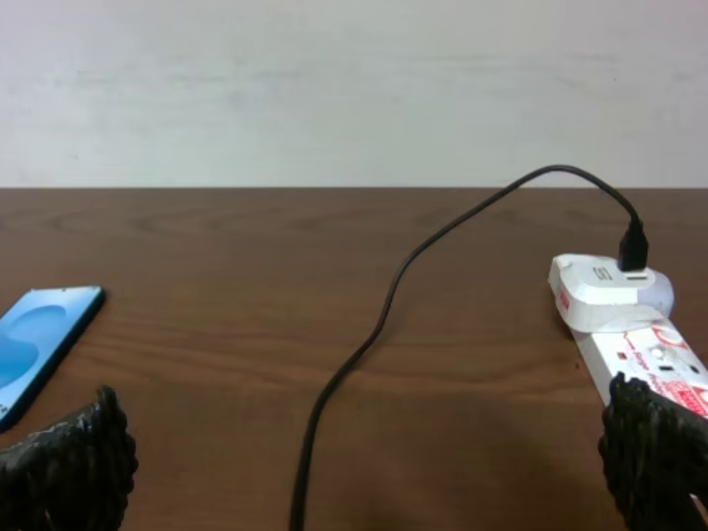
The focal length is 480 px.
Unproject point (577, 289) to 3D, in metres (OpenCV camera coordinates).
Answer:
(0.149, 0.016, 0.318)

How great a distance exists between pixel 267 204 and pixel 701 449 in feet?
1.828

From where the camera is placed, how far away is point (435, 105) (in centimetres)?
56.1

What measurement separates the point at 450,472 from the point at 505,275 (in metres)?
0.215

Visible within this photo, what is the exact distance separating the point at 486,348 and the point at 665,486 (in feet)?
0.932

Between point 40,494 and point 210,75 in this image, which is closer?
point 40,494

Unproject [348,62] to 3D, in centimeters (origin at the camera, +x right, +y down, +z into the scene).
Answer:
(-0.6, -23.3, 54.6)

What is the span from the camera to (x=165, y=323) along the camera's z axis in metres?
0.398

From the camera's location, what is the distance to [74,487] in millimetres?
79

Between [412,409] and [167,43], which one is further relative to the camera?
[167,43]

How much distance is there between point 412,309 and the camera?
39.8 centimetres

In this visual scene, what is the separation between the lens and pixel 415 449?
0.926ft

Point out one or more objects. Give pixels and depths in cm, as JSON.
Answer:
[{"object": "adapter", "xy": [605, 288], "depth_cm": 31.1}, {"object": "phone", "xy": [0, 362], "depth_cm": 35.3}, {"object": "socket", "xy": [657, 354], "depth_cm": 29.8}]

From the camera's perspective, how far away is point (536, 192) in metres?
0.582

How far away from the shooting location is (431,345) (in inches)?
14.07

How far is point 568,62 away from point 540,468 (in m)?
0.445

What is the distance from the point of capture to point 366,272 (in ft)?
1.472

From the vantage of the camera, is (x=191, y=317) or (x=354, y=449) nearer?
(x=354, y=449)
